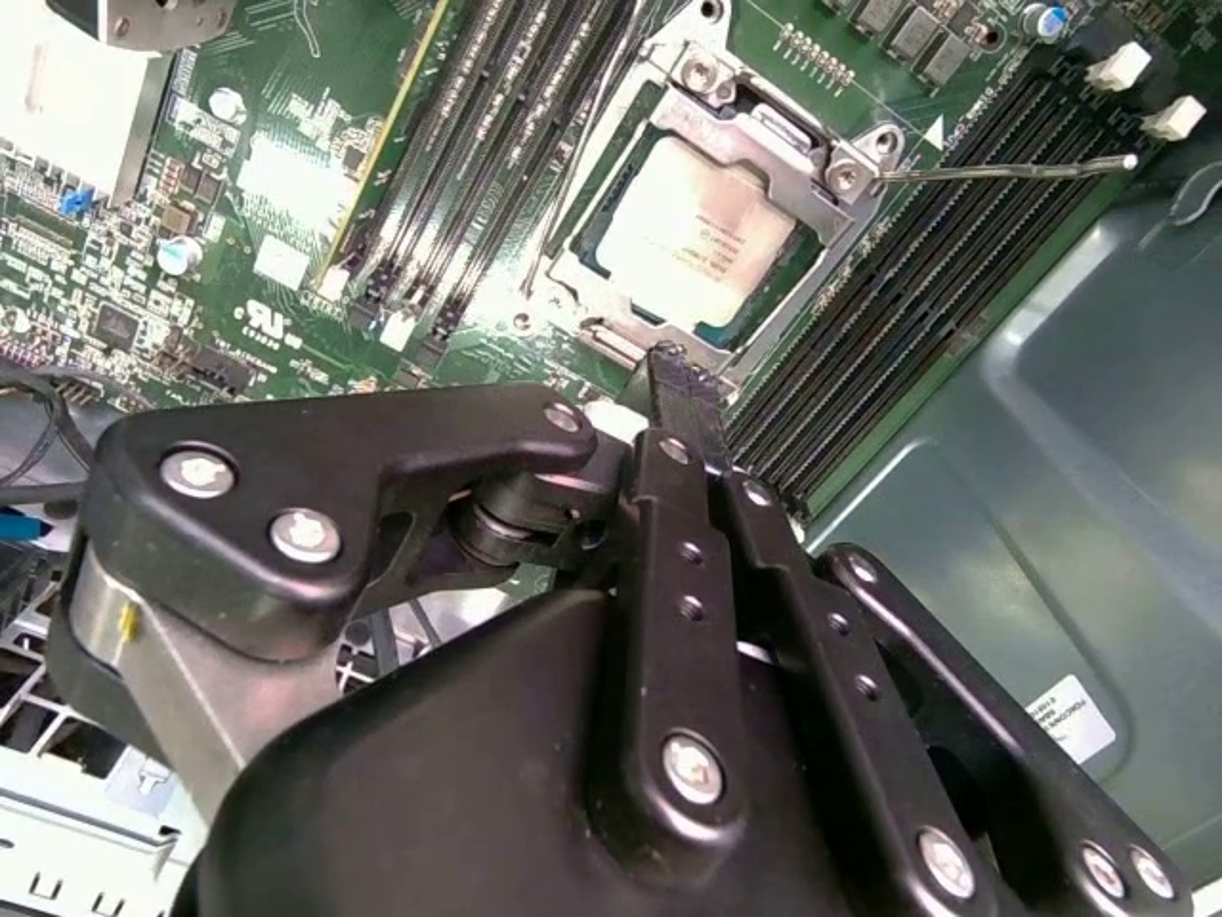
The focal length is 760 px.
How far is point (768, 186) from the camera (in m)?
0.195
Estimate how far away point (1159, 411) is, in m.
0.166
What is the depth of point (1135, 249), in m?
0.196
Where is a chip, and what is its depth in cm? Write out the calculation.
Location: (694, 239)
Endpoints: (649, 314), (734, 167)
Size in pixels = √((734 − 649)² + (314 − 167)²) = 170 px
Physical size ≈ 4.4 cm
Depth = focal length × physical size ÷ size in pixels = 760 × 4.4 ÷ 170 = 19.7 cm
